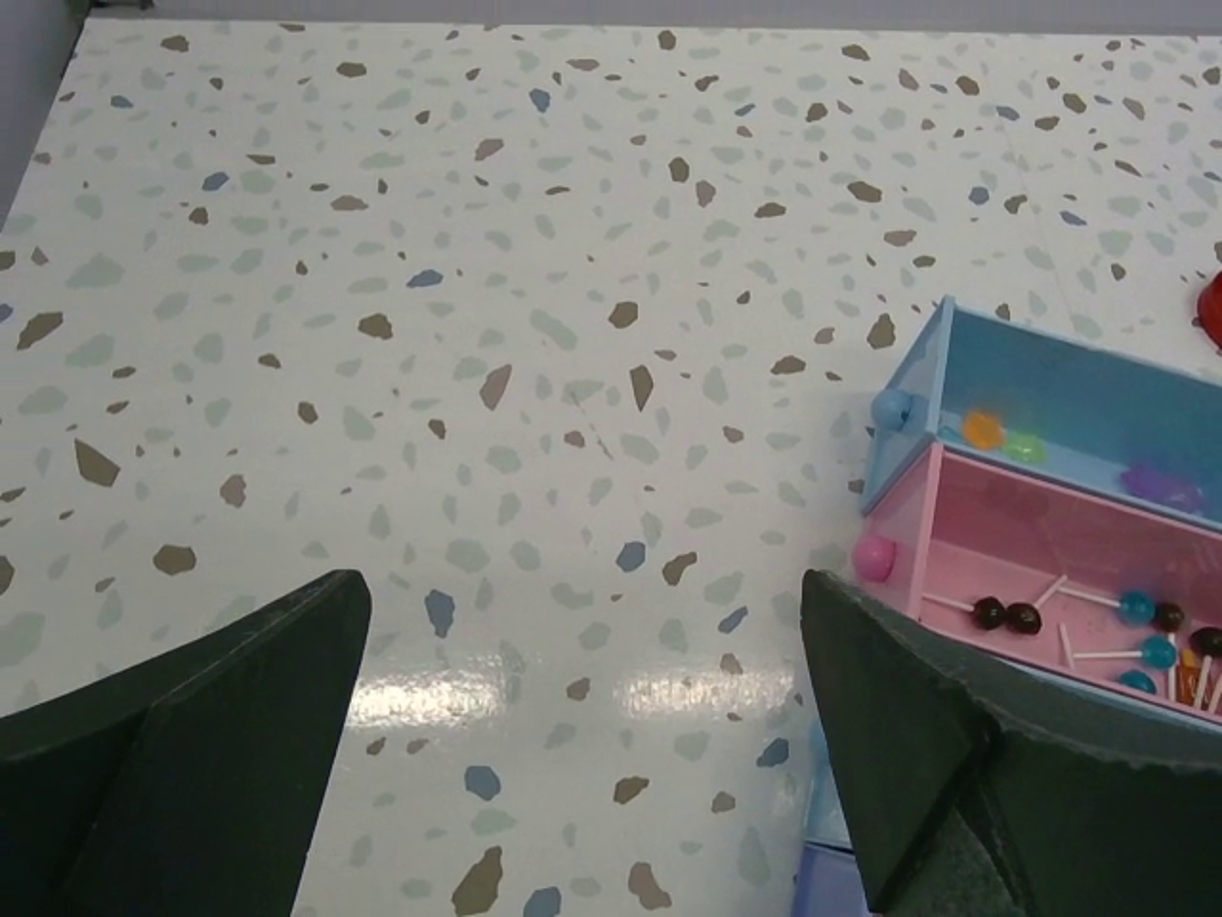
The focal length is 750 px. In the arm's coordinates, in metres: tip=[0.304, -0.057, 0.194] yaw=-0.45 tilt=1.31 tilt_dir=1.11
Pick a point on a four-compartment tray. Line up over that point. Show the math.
Four-compartment tray: at (1089, 419)
Going straight down, the gripper lands at: (588, 719)
Offset right in the picture ≈ 0.240 m
Offset up in the picture ≈ 0.134 m
Picture right, in the arm's axes = (cos(yaw), sin(yaw)) = (cos(-0.45), sin(-0.45)) = (0.900, -0.435)
Picture up, in the arm's axes = (-sin(yaw), cos(yaw)) = (0.435, 0.900)
Move = offset right × picture right + offset up × picture up = 0.240 × (0.900, -0.435) + 0.134 × (0.435, 0.900) = (0.274, 0.016) m
Goal = tip + move = (0.304, -0.057) + (0.274, 0.016) = (0.578, -0.041) m
Distance to move = √(0.274² + 0.016²) = 0.274 m
Lined up to begin with (within 0.02 m)? 0.274 ≥ 0.02, so no
